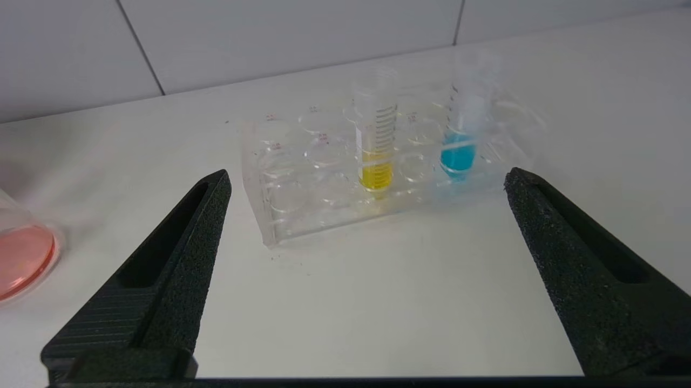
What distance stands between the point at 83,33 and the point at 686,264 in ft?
1.961

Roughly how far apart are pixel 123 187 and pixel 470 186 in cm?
33.6

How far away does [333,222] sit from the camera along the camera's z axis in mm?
303

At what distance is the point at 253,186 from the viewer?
0.338 meters

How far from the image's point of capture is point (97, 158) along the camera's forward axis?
369 millimetres

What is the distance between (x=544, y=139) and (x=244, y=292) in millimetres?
332

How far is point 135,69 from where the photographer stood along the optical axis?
409mm

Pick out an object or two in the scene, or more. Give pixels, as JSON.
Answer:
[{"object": "clear plastic tube rack", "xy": [302, 215]}]

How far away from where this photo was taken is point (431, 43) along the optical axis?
0.479 meters

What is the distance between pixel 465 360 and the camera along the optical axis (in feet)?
0.770

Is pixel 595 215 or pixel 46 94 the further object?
pixel 46 94

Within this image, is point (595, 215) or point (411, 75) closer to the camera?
point (595, 215)

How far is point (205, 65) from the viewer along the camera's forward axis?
42.5 centimetres

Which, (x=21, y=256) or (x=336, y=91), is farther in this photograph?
(x=336, y=91)

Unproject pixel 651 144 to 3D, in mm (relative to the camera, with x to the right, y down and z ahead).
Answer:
(318, -48, 354)

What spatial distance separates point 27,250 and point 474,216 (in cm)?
38.9

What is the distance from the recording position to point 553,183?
326 mm

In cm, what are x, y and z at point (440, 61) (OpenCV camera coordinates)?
(13.3, -17.5, 46.6)
